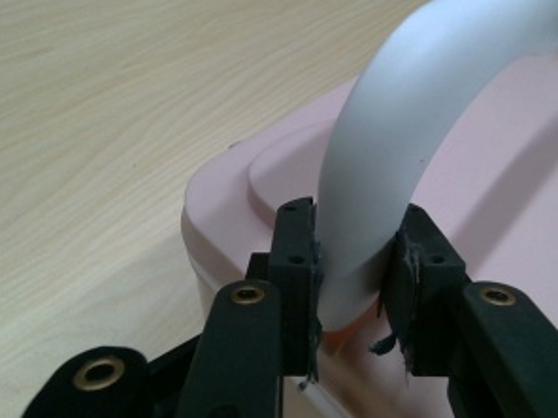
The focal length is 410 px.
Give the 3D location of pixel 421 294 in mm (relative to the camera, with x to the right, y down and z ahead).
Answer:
(27, 16, 75)

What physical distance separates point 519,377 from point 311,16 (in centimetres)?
47.9

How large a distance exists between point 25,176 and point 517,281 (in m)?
0.325

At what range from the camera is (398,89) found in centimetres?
7.2

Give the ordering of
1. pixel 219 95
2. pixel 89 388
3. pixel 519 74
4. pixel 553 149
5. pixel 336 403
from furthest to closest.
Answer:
pixel 219 95
pixel 519 74
pixel 553 149
pixel 336 403
pixel 89 388

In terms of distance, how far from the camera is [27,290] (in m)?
0.269

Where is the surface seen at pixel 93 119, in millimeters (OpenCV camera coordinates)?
(-151, -73, 347)

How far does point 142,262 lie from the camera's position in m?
0.287

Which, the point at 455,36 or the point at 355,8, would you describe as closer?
the point at 455,36

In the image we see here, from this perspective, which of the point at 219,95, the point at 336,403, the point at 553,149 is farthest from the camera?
the point at 219,95

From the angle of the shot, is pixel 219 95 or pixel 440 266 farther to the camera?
pixel 219 95

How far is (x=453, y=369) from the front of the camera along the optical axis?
0.232 ft

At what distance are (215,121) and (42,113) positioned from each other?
0.136 meters

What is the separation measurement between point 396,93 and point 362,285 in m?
0.043

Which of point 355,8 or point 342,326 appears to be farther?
point 355,8

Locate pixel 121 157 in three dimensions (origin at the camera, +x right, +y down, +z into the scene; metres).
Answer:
(-0.122, -0.041, 0.331)

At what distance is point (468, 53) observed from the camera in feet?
0.238

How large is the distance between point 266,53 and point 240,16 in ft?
0.211

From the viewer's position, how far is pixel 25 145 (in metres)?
0.326

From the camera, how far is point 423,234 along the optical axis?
0.086 metres

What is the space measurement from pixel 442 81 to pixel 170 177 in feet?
0.909

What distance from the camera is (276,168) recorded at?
6.34 inches

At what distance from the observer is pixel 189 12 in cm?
43.8
